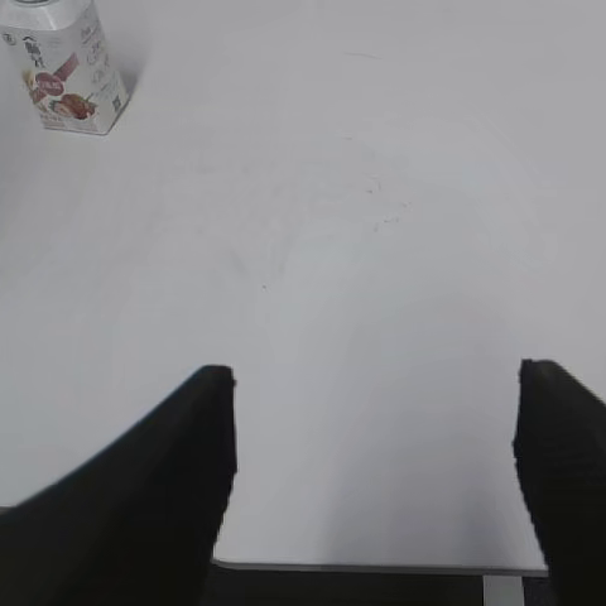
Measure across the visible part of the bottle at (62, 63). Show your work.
Actual size ≈ 6.2 cm
Endpoints: (23, 78), (106, 48)
Size in the image = √((106 - 23)² + (78 - 48)²) = 88 px
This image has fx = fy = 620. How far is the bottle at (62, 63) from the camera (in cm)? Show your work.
Distance = focal length × actual size / size in the image = 620 × 6.2 / 88 = 43.7 cm
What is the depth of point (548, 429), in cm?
10.3
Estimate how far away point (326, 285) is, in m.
0.42
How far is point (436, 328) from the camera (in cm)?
40.3
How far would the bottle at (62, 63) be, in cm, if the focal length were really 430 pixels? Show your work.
Distance = focal length × actual size / size in the image = 430 × 6.2 / 88 = 30.3 cm
